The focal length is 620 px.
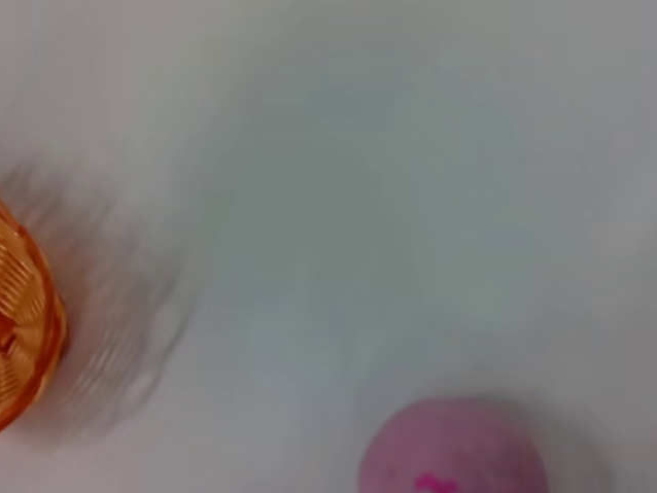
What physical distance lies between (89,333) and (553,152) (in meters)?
0.23

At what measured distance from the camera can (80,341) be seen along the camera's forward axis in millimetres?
308

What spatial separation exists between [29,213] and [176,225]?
9.2 centimetres

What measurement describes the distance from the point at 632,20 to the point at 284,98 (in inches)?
6.45

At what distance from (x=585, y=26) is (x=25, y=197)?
0.980 ft

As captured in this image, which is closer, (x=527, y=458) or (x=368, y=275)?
(x=527, y=458)

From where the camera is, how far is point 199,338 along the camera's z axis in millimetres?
290

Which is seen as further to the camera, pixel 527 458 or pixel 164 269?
pixel 164 269

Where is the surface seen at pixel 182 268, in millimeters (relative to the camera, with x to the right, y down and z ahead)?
(-71, 11, 305)

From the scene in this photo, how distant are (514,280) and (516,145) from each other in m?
0.06

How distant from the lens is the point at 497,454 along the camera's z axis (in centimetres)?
20.2

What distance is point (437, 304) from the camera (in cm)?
26.2

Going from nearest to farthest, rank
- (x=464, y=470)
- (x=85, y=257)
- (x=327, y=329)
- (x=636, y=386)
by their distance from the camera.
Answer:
(x=464, y=470) → (x=636, y=386) → (x=327, y=329) → (x=85, y=257)

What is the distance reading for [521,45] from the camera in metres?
0.29

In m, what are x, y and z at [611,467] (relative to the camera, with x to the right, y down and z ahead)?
(0.101, 0.079, 0.224)

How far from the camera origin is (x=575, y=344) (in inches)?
9.47

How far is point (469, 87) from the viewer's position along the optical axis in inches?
11.39

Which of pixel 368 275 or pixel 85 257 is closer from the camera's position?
pixel 368 275

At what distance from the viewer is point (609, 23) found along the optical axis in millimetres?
278

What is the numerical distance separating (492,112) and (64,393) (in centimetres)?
24.0

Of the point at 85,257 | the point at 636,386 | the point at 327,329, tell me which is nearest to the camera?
the point at 636,386

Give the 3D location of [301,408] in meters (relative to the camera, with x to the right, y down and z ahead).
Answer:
(-0.012, 0.069, 0.265)

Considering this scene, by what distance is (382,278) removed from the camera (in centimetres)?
27.3
